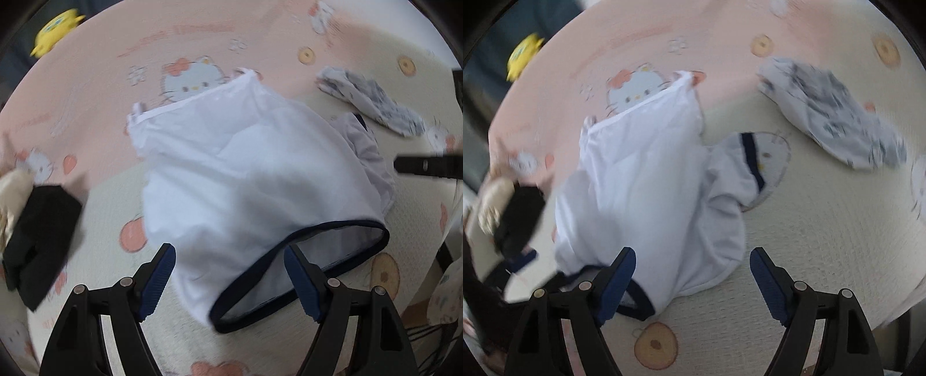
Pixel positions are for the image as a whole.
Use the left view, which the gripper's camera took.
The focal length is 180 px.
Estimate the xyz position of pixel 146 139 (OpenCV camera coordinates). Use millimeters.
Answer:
(-207, -137, 398)

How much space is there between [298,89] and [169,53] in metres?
0.364

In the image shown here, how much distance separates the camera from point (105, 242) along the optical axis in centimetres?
25.3

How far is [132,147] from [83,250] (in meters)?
0.279

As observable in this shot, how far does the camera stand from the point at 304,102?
369 millimetres

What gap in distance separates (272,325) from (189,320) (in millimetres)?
95

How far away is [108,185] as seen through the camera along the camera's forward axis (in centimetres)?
34.0

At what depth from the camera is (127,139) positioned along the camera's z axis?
1.385ft

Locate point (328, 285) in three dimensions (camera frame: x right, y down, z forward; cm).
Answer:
(4.8, 4.4, 6.9)

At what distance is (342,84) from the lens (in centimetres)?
30.6

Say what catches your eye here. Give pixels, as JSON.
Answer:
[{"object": "black garment", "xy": [37, 243]}, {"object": "white T-shirt", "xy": [239, 171]}, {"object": "yellow plush toy", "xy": [55, 29]}]

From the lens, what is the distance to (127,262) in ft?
0.738

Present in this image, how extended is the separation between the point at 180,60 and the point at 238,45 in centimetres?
16.3

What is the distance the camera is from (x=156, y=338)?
6.15 inches

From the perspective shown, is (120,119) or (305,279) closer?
(305,279)

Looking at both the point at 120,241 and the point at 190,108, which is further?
the point at 190,108

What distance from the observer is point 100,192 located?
1.096 ft

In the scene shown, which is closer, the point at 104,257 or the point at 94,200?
the point at 104,257
